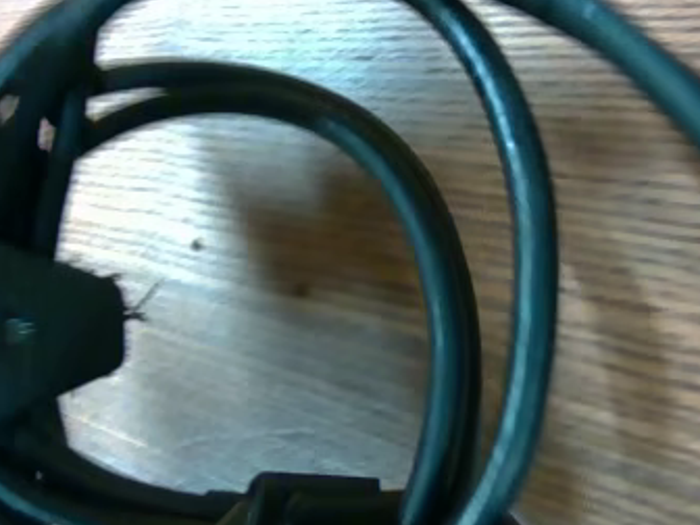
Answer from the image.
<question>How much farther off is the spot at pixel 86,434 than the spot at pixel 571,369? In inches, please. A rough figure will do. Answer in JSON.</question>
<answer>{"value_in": 3}</answer>
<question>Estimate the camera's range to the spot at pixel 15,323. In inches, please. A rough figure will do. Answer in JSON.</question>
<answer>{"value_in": 4}</answer>
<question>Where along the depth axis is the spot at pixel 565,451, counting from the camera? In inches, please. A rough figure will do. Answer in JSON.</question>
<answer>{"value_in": 5}</answer>
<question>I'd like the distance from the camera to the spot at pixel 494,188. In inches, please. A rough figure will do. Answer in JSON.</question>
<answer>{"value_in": 5}</answer>
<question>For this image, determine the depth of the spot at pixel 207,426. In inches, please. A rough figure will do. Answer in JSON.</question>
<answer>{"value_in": 7}</answer>
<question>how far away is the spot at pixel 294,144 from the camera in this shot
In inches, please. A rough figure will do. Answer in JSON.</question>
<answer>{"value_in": 6}</answer>
